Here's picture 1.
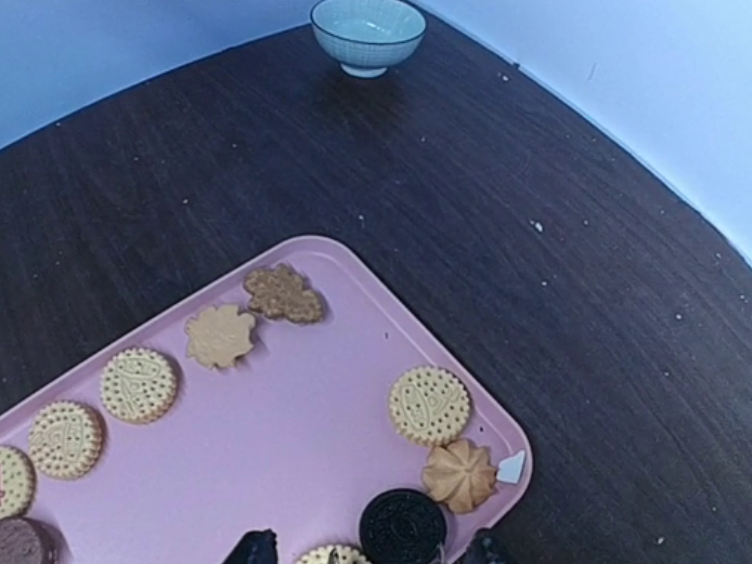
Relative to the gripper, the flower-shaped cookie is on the left.
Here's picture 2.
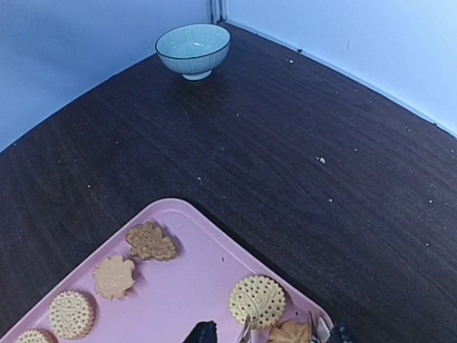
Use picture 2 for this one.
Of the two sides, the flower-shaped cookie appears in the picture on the left.
